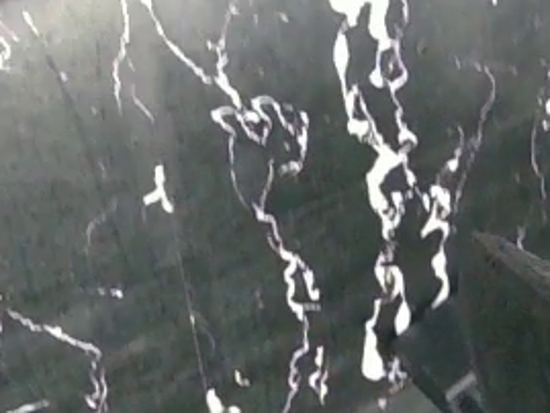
The estimated depth of the spot at pixel (189, 115) from the camera is 25.4cm.
Of the spot at pixel (31, 197) and the spot at pixel (119, 393), the one nearer the lens is the spot at pixel (31, 197).
Between the spot at pixel (289, 221) and the spot at pixel (199, 33), the one more in the foreground is the spot at pixel (199, 33).
